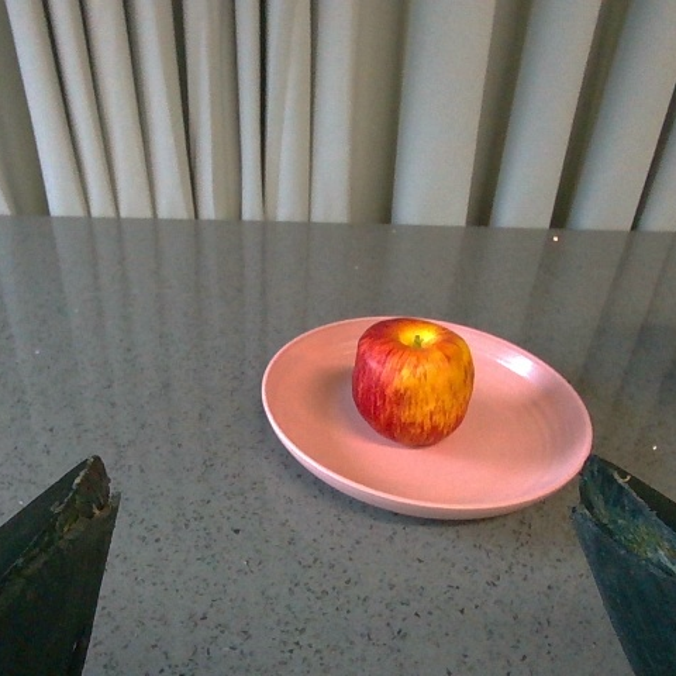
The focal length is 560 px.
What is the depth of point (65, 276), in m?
0.558
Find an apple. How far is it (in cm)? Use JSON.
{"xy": [414, 372], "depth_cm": 29.6}
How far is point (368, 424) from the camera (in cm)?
34.9
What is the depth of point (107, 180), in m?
0.708
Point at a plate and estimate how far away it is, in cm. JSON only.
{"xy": [520, 444], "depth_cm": 33.0}
